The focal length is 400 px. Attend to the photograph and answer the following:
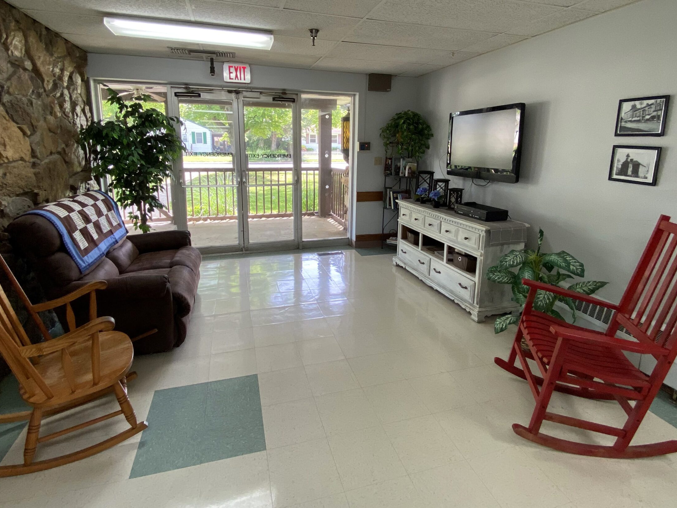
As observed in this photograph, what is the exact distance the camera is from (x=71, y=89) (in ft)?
12.2

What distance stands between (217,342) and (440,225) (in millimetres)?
2277

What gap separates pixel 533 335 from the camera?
2179mm

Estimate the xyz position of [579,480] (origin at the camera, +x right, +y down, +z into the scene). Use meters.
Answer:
(1.06, 1.00, 1.77)

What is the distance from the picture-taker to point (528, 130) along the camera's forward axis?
3.50 metres

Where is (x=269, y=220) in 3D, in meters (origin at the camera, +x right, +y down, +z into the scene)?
(-1.00, -0.48, 5.73)

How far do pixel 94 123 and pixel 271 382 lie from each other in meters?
3.06

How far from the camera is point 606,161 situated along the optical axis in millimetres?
2828

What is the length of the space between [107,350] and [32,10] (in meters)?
2.55

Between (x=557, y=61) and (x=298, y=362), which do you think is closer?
(x=298, y=362)

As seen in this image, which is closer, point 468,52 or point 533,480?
point 533,480

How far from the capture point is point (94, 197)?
10.8ft

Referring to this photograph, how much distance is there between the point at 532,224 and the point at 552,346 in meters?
1.72

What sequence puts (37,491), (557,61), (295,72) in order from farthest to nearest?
1. (295,72)
2. (557,61)
3. (37,491)

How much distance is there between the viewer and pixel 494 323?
304cm

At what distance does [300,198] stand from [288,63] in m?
1.66

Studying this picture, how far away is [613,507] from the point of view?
5.38 feet

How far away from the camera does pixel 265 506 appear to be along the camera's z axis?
1610mm

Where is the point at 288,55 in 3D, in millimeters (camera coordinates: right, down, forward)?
(-520, -2050, 4114)

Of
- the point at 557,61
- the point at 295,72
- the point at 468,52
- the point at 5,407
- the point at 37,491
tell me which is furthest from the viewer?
the point at 295,72

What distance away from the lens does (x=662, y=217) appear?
209 centimetres

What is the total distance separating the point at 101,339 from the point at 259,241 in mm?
3358

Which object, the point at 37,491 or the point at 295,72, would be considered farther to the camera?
the point at 295,72
